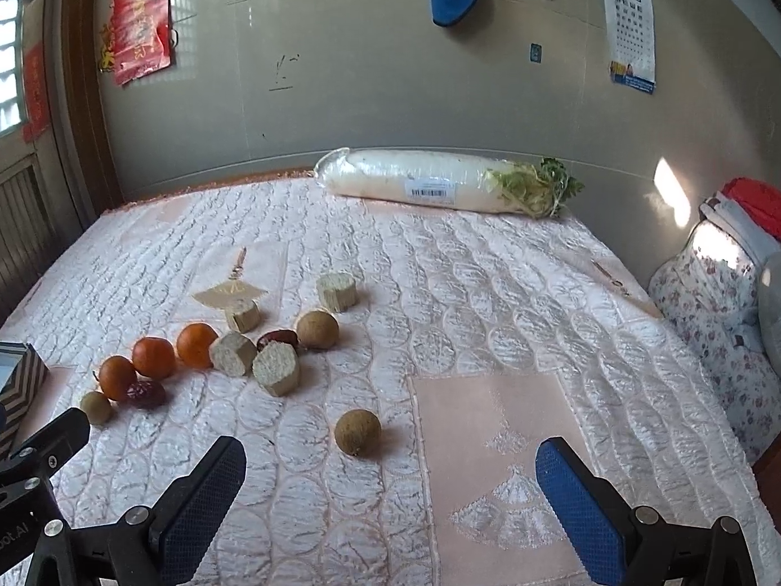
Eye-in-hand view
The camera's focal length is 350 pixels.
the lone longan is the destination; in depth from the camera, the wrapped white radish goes closer
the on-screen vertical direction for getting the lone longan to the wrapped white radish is up
